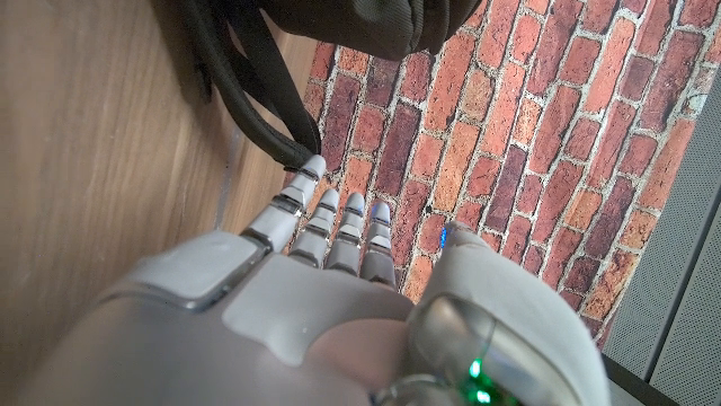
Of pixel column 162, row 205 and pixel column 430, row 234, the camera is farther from pixel column 430, row 234.
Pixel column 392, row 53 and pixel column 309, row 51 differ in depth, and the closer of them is pixel column 392, row 53.
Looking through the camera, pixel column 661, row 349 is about 1.019 metres away.
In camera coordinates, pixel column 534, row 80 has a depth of 0.554 metres.
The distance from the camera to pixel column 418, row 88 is 0.532 metres.
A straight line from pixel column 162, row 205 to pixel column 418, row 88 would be 0.496 metres long.
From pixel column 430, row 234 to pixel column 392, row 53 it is 0.452 metres.
